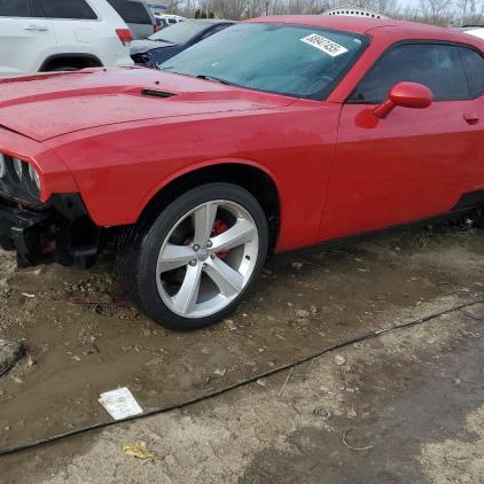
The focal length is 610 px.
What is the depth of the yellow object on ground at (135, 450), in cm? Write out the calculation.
Edges: (122, 450), (150, 450)
Physical size ~ 10.2 cm
Apparent size = 150 - 122 = 28 px
Distance = focal length * physical size / apparent size = 610 * 10.2 / 28 = 222.2 cm
